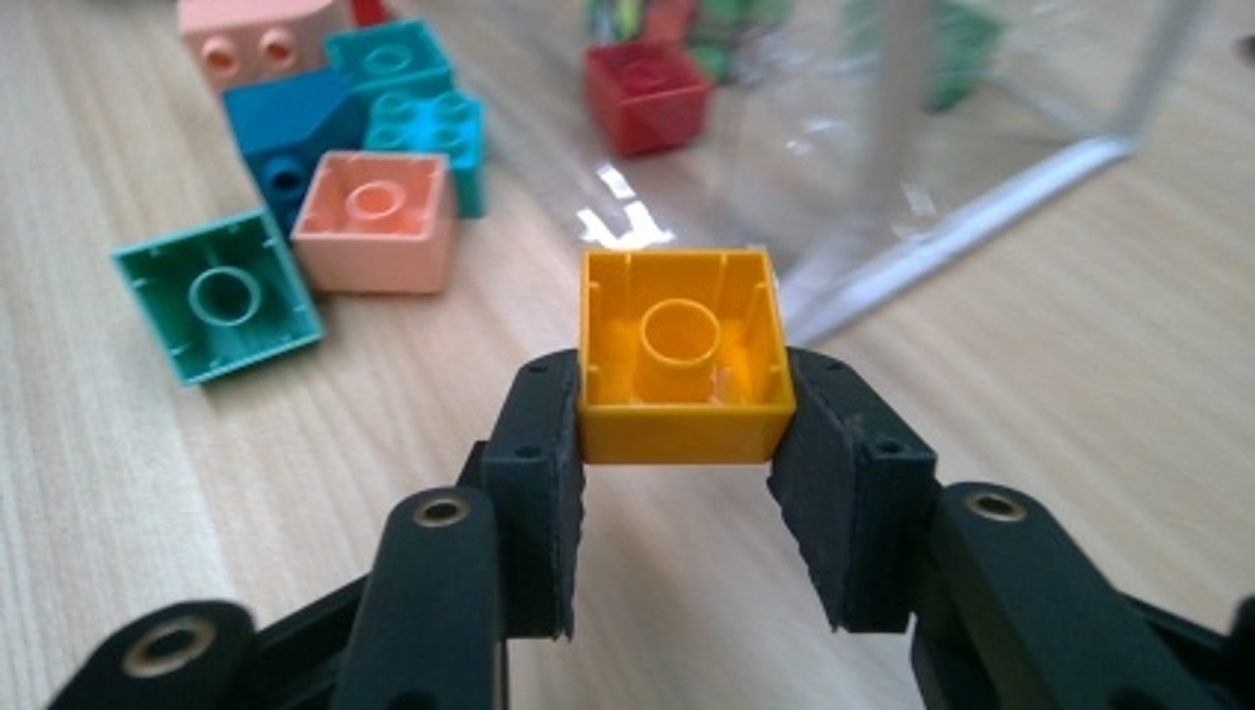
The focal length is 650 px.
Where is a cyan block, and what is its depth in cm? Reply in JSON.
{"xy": [211, 276], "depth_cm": 14.5}
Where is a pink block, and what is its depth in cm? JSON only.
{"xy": [371, 235], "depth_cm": 15.5}
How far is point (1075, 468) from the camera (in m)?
0.155
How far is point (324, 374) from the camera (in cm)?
15.8
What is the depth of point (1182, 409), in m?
0.167
